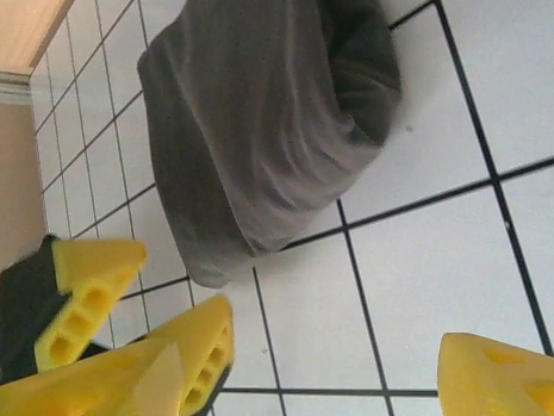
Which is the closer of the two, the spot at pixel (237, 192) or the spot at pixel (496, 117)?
The spot at pixel (496, 117)

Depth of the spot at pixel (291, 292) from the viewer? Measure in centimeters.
Around 33.6cm

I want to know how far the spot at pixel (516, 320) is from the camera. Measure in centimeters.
Around 21.8cm

